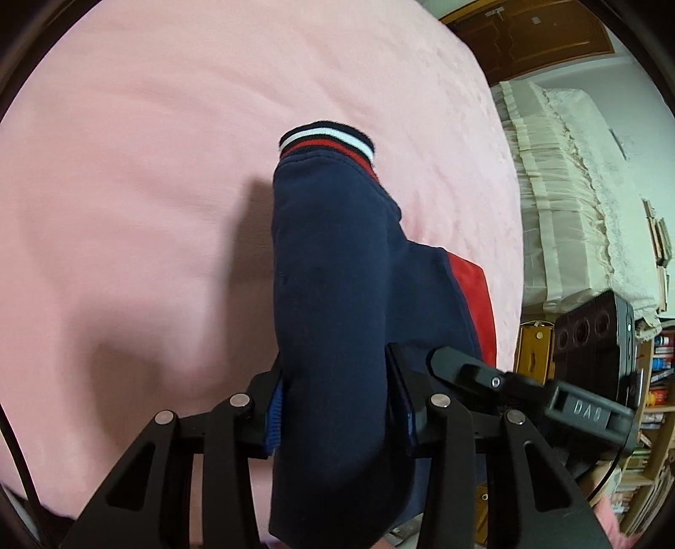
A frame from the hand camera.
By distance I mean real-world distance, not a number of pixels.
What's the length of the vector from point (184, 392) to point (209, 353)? around 34 mm
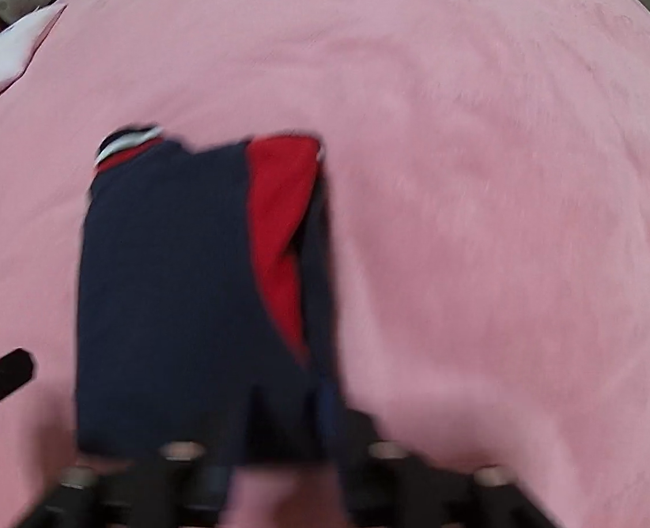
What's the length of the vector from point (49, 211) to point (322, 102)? around 272 mm
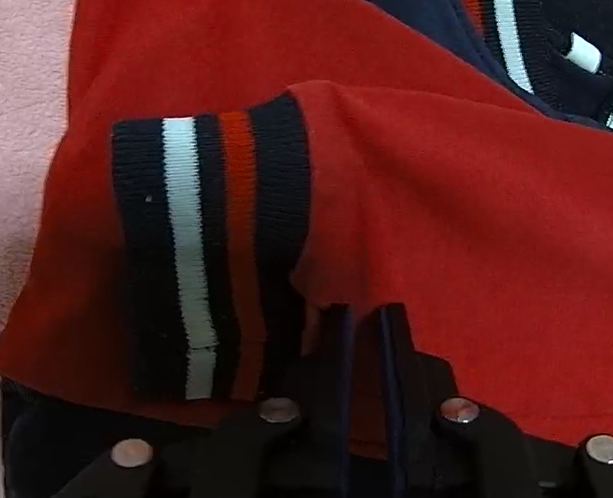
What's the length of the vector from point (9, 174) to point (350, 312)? around 92 mm
